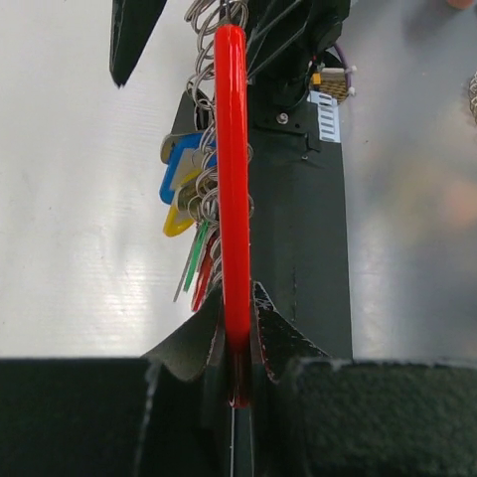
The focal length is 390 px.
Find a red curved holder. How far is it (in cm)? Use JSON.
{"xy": [232, 113], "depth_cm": 7.9}
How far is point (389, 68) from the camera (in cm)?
55.9
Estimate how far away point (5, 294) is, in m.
0.349
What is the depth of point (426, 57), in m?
0.588
